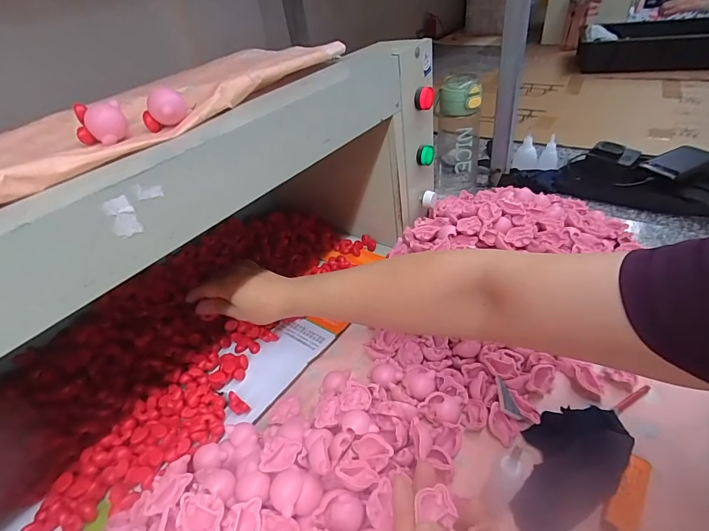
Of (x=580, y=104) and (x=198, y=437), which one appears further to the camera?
(x=580, y=104)

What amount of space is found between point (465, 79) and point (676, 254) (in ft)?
1.423

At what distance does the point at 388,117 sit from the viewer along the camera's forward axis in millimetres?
443

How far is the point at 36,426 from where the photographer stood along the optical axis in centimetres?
38.5

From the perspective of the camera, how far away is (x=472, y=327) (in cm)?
33.1

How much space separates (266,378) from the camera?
428 mm

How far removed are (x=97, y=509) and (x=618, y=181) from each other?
82.2cm

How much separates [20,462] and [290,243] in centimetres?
40.1

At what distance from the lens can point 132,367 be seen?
1.460 ft

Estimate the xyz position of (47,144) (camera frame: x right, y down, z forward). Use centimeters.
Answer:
(-26.1, -10.3, 31.9)

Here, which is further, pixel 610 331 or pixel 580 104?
pixel 580 104

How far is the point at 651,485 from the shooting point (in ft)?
0.993

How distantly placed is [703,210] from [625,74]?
0.651 metres

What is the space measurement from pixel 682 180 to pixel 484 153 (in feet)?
1.179

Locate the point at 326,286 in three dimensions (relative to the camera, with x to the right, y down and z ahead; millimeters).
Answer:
(-29, 22, 391)

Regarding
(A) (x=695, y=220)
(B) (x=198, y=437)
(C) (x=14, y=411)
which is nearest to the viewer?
(B) (x=198, y=437)

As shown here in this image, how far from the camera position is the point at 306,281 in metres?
0.409

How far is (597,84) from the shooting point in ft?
3.329

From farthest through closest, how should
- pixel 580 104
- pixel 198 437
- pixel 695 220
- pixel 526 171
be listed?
pixel 580 104 > pixel 526 171 > pixel 695 220 > pixel 198 437

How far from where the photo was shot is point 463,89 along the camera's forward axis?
562 mm

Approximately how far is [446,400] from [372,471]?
10.8 centimetres

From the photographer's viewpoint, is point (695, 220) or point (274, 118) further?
point (695, 220)

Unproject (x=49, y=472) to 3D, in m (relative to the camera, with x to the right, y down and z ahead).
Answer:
(-0.286, 0.195, 0.353)
